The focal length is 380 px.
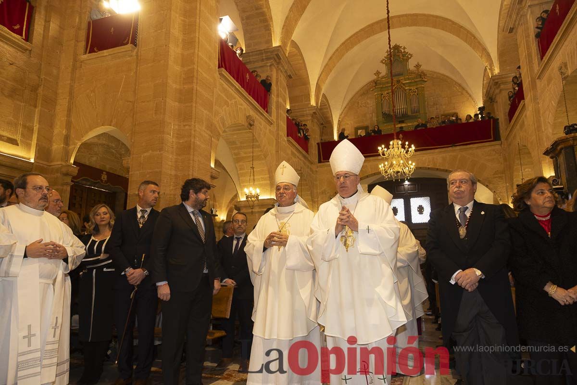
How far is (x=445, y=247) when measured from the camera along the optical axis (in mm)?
2867

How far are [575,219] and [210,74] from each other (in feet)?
21.4

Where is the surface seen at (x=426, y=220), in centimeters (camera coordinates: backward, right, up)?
(-1656, 595, -122)

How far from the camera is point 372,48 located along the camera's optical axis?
54.2 ft

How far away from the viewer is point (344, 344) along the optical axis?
2.72 m

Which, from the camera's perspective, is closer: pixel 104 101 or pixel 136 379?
pixel 136 379

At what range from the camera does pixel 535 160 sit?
28.0 ft

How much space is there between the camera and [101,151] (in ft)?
35.8

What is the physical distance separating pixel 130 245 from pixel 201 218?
2.44 feet

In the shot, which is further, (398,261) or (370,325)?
(398,261)

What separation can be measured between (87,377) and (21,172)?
5012 mm

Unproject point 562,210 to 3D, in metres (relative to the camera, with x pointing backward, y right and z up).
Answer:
(-2.79, 1.99, -0.13)

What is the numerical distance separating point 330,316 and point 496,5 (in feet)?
41.5

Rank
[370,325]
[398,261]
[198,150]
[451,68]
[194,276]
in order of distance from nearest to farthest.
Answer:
1. [370,325]
2. [194,276]
3. [398,261]
4. [198,150]
5. [451,68]

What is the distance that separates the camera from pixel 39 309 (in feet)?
9.29

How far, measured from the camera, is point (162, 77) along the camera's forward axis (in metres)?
6.80

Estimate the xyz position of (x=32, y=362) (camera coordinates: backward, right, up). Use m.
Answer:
(-2.76, -1.84, -1.22)

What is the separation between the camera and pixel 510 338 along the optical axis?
2.56 m

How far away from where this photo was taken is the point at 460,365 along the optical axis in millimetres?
2645

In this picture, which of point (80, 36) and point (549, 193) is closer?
point (549, 193)

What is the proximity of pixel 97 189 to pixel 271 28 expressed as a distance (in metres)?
6.71

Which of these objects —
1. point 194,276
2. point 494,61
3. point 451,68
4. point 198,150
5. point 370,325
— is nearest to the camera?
point 370,325

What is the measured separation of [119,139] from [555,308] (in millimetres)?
10658
